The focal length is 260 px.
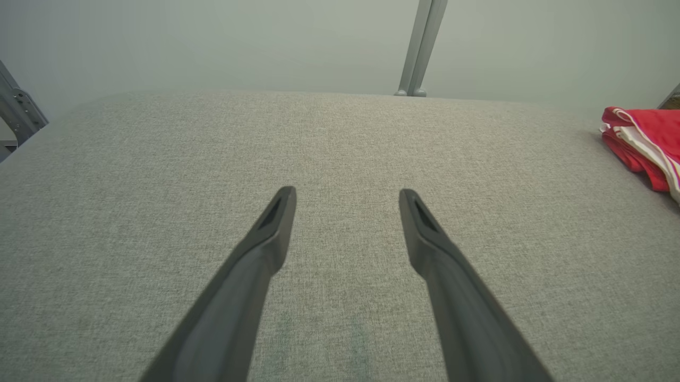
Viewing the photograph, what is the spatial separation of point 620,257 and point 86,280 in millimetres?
418

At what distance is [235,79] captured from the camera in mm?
570

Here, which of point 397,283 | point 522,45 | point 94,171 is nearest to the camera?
point 397,283

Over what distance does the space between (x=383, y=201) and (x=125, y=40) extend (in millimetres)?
577

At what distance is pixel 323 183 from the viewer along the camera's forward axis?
23.7cm

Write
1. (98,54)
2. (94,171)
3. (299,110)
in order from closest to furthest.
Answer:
(94,171) < (299,110) < (98,54)

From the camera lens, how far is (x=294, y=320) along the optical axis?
0.530 feet

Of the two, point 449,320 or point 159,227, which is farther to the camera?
point 159,227

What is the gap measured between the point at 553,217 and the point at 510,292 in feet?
0.338

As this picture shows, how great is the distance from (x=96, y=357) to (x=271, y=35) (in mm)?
557

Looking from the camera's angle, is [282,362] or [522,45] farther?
[522,45]

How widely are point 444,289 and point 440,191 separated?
7.27 inches

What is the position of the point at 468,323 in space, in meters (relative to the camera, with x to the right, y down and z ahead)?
(0.032, 0.034, 0.062)

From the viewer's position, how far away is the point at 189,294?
164mm

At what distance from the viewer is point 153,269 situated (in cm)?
17.2

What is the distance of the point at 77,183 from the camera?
0.708ft

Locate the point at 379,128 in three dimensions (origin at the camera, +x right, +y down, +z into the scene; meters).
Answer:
(0.048, -0.065, 0.308)

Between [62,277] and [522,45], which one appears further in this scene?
[522,45]

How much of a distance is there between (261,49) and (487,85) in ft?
1.980

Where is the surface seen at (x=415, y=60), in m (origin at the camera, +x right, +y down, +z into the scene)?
(0.191, -0.306, 0.644)

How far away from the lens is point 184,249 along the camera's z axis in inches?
7.23

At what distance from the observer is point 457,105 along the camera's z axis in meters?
0.372

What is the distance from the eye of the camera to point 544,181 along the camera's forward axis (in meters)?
0.269
